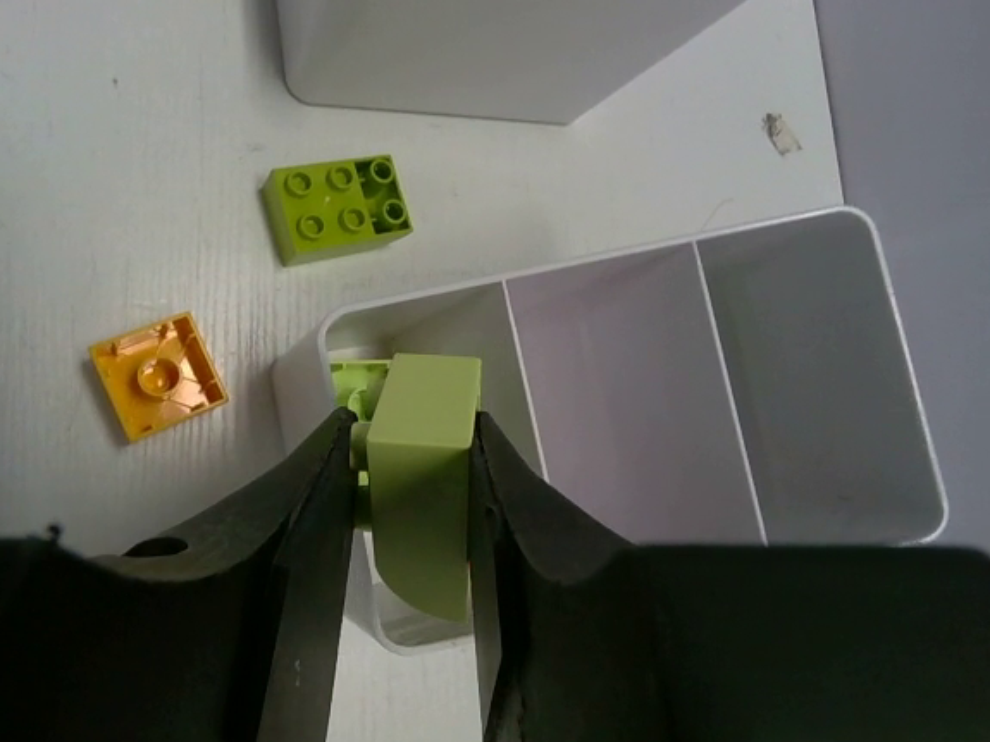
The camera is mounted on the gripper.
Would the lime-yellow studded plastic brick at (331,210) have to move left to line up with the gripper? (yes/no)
No.
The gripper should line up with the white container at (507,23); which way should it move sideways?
right
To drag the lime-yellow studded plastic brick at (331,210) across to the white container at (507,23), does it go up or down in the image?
up
